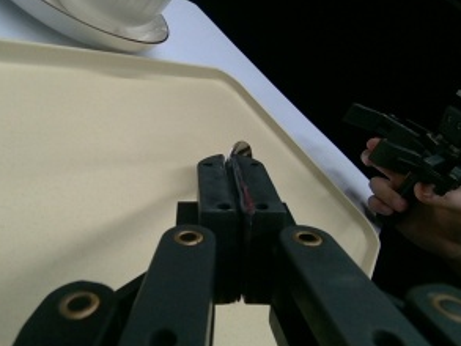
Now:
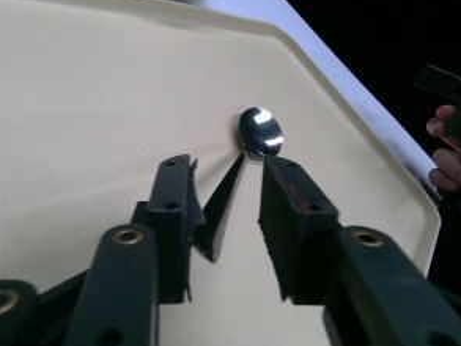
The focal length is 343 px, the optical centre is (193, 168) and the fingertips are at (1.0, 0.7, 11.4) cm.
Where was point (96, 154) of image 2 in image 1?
[36, 208]
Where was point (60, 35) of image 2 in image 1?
[2, 92]
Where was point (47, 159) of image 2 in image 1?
out of view
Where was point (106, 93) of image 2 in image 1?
[48, 146]
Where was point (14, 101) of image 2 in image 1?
out of view
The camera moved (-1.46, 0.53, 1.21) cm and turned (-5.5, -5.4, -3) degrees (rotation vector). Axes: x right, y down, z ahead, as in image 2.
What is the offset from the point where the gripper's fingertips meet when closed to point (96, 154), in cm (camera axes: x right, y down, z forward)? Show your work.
Match in image 1: (36, 208)
Lens distortion: small
Corrected for the turn = (36, 208) rotated by (5.5, 5.4, 3) degrees = (73, 167)
Shift in x = 73 − 96 = -23 px
Pixels from centre = 73 − 193 = -120 px
Depth = (focal length × move right − pixels from centre × move ahead) / shift = (343 × (-1.46) − (-120) × 1.21) / (-23) = (-500.78 − (-145.2)) / (-23) = -355.58 / (-23) = 15.5 cm
Right of the camera = (x − centre x) × depth / focal length = (96 − 193) × 15.5 / 343 = -4.4 cm
Down from the camera = (y − centre y) × depth / focal length = (154 − 168) × 15.5 / 343 = -0.6 cm
Offset = (right, down, depth) − fingertips = (-4.4, -0.6, 15.5) − (1.0, 0.7, 11.4) = (-5.4, -1.3, 4.1) cm
Between the fingers? no
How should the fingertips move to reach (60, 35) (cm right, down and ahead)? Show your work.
Match in image 1: (2, 92)
Lens distortion: small
Corrected for the turn = (2, 92) rotated by (5.5, 5.4, 3) degrees = (43, 52)
Shift in x = 43 − 60 = -17 px
Pixels from centre = 43 − 193 = -150 px
Depth = (focal length × move right − pixels from centre × move ahead) / shift = (343 × (-1.46) − (-150) × 1.21) / (-17) = (-500.78 − (-181.5)) / (-17) = -319.28 / (-17) = 18.8 cm
Right of the camera ≈ -7.4 cm
Down from the camera ≈ -7.4 cm
Offset = (right, down, depth) − fingertips = (-7.4, -7.4, 18.8) − (1.0, 0.7, 11.4) = (-8.4, -8.1, 7.4) cm
Between the fingers? no
